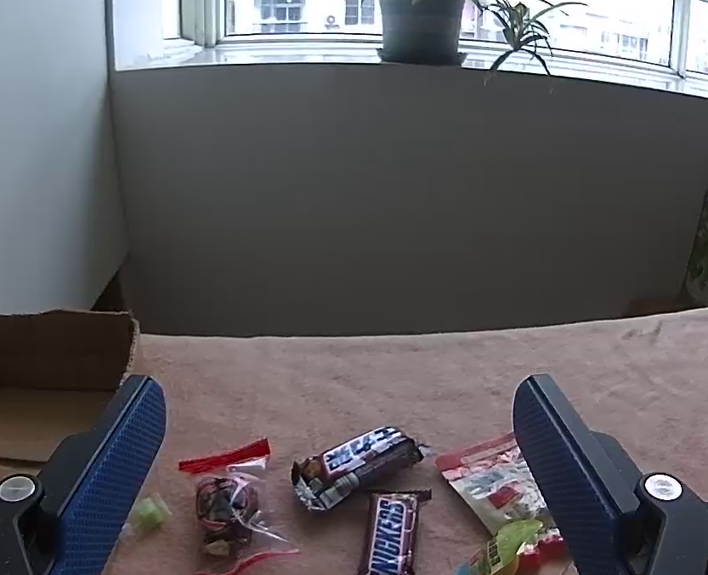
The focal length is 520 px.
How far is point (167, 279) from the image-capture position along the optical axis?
2.869 ft

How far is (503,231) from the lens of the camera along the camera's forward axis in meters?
0.883

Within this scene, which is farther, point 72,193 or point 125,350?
point 72,193

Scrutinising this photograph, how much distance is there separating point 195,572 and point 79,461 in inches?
7.46

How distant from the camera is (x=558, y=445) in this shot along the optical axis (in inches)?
3.67

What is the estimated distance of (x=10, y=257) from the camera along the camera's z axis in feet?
1.549

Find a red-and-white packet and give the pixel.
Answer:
[490, 479]

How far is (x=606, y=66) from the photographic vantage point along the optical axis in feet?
4.413

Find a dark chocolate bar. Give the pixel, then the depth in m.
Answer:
(359, 455), 0.293 m

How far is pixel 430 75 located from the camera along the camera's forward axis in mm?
750

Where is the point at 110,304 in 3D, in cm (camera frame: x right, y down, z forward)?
(-42.6, 3.7, 84.6)

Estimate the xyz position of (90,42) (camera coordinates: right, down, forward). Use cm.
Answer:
(-38.0, -34.4, 62.2)

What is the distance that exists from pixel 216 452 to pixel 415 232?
624 mm

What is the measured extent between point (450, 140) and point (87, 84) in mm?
562

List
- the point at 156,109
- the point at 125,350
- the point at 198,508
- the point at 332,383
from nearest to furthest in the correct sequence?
the point at 198,508 → the point at 125,350 → the point at 332,383 → the point at 156,109

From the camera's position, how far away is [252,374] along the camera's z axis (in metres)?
0.380

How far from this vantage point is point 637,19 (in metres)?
1.424

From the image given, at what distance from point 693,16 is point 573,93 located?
123.6cm

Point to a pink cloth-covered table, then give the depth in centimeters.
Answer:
[435, 364], 40.1 centimeters

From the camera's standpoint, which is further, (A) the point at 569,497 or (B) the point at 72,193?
(B) the point at 72,193
